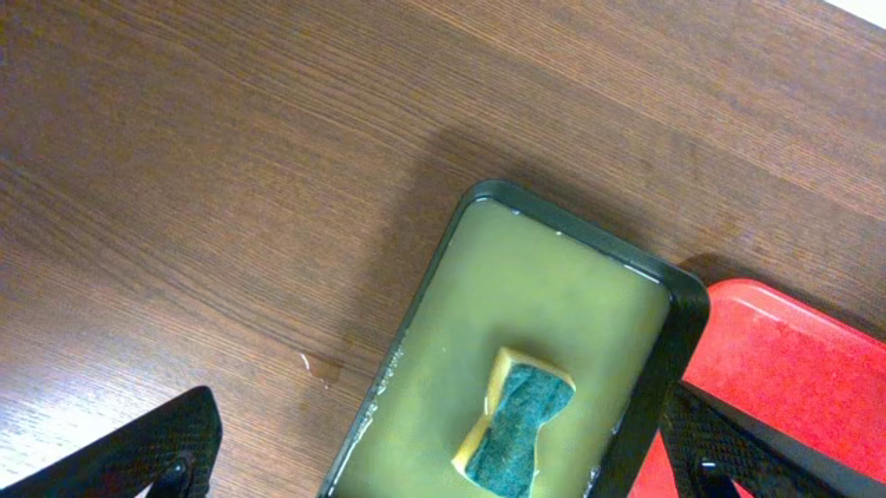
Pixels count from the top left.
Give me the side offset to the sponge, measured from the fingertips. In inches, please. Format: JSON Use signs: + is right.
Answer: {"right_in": 2.3}
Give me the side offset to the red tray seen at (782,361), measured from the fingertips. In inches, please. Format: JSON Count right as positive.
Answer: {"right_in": 10.3}
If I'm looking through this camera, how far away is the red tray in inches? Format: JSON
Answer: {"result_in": 13.6}
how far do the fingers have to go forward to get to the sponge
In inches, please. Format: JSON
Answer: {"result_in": 6.3}
